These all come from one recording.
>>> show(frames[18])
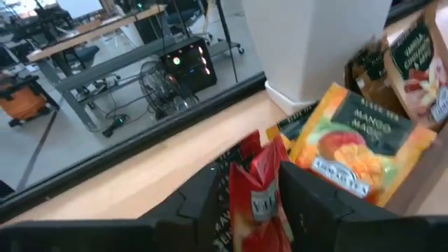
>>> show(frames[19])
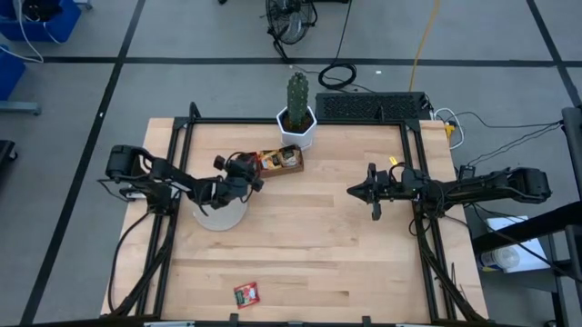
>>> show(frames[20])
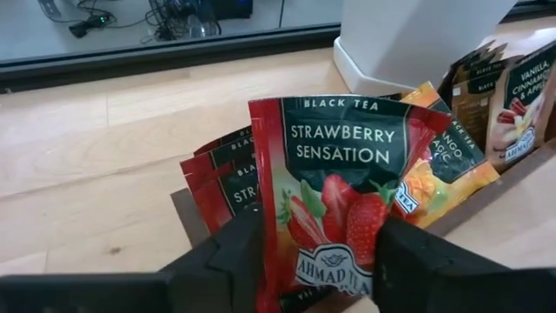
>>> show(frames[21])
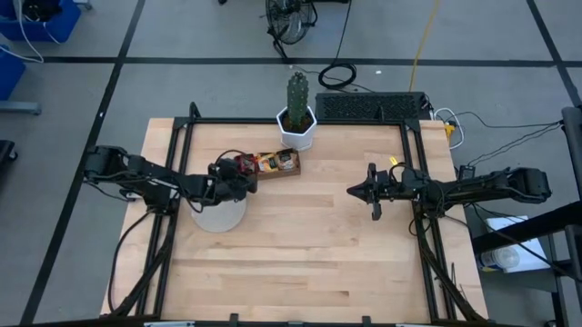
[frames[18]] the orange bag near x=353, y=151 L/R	Right
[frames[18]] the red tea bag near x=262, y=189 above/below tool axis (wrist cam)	0.003 meters down
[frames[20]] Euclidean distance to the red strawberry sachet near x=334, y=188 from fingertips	0.029 meters
